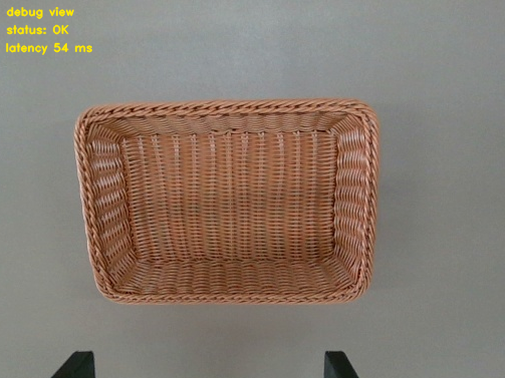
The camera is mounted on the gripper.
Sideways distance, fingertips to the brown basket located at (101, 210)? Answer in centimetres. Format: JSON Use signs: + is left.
{"left_cm": 15.3}
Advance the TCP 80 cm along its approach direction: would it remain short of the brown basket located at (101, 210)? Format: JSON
{"estimate": false}
